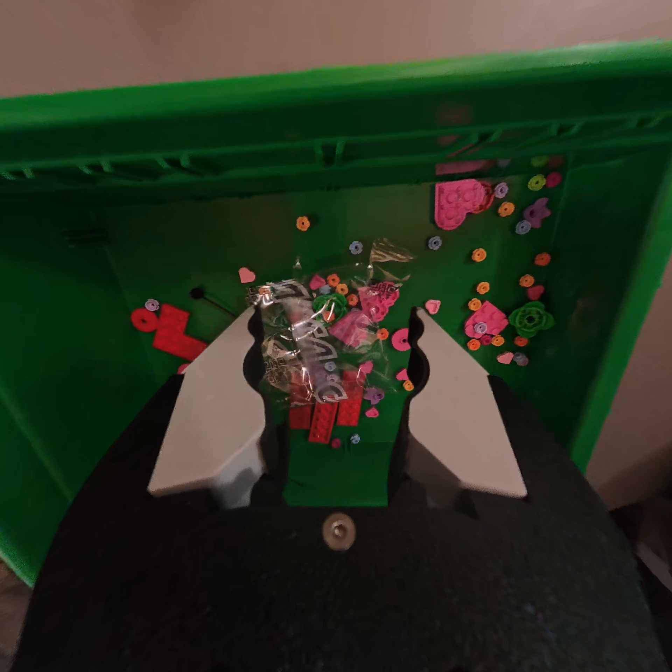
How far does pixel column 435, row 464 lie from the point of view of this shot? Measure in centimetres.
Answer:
6.5 cm
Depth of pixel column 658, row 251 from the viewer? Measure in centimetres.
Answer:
12.4 cm
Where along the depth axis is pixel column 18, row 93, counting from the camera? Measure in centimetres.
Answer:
13.5 cm
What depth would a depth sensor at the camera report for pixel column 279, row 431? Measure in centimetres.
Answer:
21.3 cm
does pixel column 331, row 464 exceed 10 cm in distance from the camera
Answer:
yes
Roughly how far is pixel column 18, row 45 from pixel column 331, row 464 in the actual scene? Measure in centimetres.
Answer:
28.1 cm
